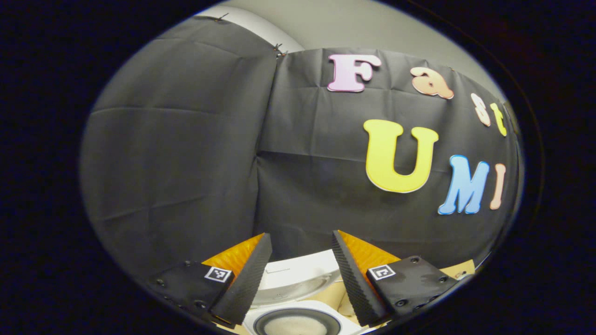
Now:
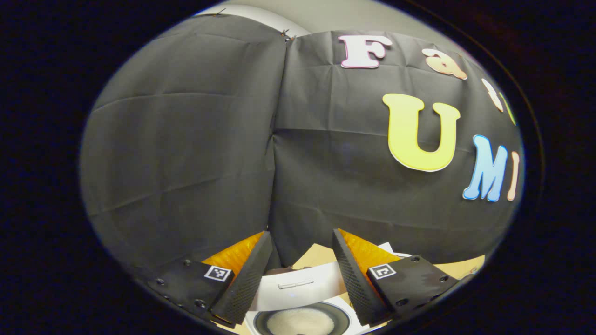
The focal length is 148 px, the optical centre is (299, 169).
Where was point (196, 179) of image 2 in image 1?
[185, 193]
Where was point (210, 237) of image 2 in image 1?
[196, 246]
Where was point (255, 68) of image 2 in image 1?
[243, 91]
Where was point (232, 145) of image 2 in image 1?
[218, 163]
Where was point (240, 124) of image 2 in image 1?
[226, 144]
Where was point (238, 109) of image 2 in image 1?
[225, 130]
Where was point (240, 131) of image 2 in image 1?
[225, 151]
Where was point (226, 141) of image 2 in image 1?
[213, 159]
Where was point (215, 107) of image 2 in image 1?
[205, 127]
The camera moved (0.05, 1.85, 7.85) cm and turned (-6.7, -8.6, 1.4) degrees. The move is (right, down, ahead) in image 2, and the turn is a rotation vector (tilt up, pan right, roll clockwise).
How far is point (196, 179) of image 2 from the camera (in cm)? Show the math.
Match in image 1: (185, 193)
Lens distortion: too large to triangulate
Depth by eye ≈ 46.1 cm
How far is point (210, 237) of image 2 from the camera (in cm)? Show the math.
Match in image 1: (196, 246)
Lens distortion: too large to triangulate
Depth by eye ≈ 51.9 cm
